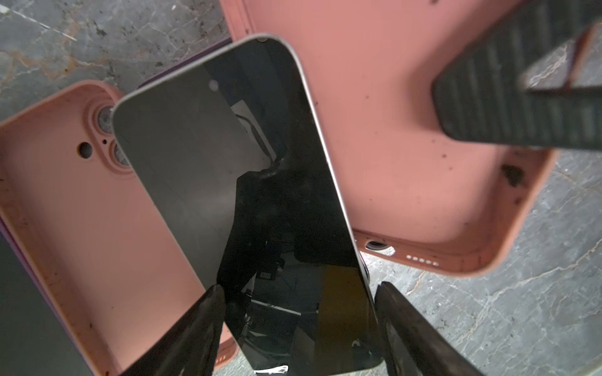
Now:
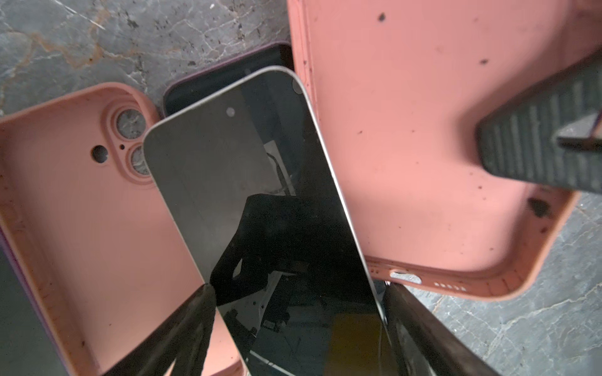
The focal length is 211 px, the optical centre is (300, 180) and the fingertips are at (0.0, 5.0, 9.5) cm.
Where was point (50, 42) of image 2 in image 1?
[29, 58]
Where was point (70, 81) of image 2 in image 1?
[50, 92]
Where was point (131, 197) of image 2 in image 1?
[118, 188]
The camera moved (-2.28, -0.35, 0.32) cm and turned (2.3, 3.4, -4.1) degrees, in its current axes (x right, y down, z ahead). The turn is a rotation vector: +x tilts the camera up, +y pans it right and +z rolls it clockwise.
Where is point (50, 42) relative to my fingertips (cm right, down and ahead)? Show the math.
Same point in image 1: (29, 58)
Lens distortion: small
Without the rotation = (29, 58) rotated by (-2.3, -3.4, 4.1) degrees = (11, 39)
Disparity in x = 11 - 50 = -39 px
Pixels from centre = 11 - 300 = -289 px
Depth = (focal length × move right - pixels from centre × move ahead) / disparity = (211 × (-2.28) - (-289) × 0.32) / (-39) = (-481.08 - (-92.48)) / (-39) = -388.6 / (-39) = 10.0 cm
Right of the camera ≈ -11.9 cm
Down from the camera ≈ -6.1 cm
From the fingertips = (right, down, depth) - fingertips = (-11.9, -6.1, 10.0) - (0.0, 5.0, 9.5) = (-11.9, -11.1, 0.5) cm
Would closing now pinch that exact spot? no
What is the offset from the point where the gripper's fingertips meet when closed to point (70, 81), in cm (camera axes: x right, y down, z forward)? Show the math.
Same point in image 1: (50, 92)
Lens distortion: small
Without the rotation = (50, 92) rotated by (-2.3, -3.4, 4.1) degrees = (30, 77)
Disparity in x = 30 - 70 = -40 px
Pixels from centre = 30 - 300 = -270 px
Depth = (focal length × move right - pixels from centre × move ahead) / disparity = (211 × (-2.28) - (-270) × 0.32) / (-40) = (-481.08 - (-86.4)) / (-40) = -394.68 / (-40) = 9.9 cm
Right of the camera ≈ -10.8 cm
Down from the camera ≈ -4.3 cm
From the fingertips = (right, down, depth) - fingertips = (-10.8, -4.3, 9.9) - (0.0, 5.0, 9.5) = (-10.8, -9.3, 0.4) cm
Would closing now pinch that exact spot? no
